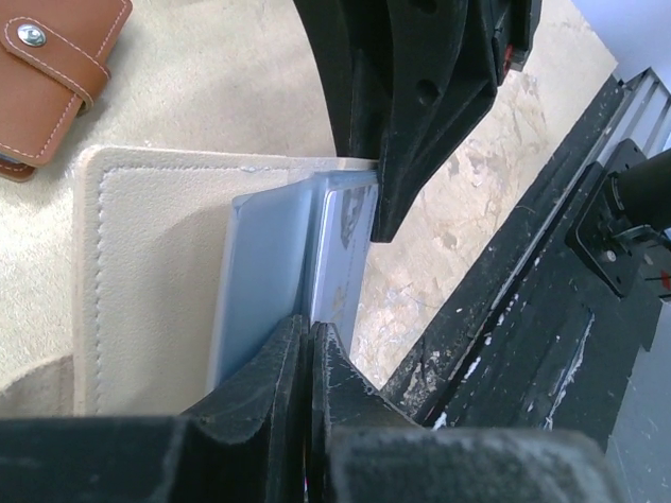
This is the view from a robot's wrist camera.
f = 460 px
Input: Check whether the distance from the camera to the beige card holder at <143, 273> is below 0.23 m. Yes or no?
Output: yes
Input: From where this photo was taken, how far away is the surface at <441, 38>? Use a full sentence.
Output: By my estimate, the surface at <441, 38> is 0.126 m from the camera.
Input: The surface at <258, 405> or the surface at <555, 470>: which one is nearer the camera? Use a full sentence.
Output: Out of the surface at <258, 405> and the surface at <555, 470>, closest to the camera is the surface at <555, 470>.
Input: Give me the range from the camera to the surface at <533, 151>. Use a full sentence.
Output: The estimated depth of the surface at <533, 151> from the camera is 0.397 m.
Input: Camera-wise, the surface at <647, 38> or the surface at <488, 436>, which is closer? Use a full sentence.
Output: Measured from the camera, the closer of the surface at <647, 38> and the surface at <488, 436> is the surface at <488, 436>.
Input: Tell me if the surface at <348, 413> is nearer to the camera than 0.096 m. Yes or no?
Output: yes
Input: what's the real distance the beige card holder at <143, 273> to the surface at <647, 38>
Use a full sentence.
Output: The distance separating the beige card holder at <143, 273> and the surface at <647, 38> is roughly 0.708 m.
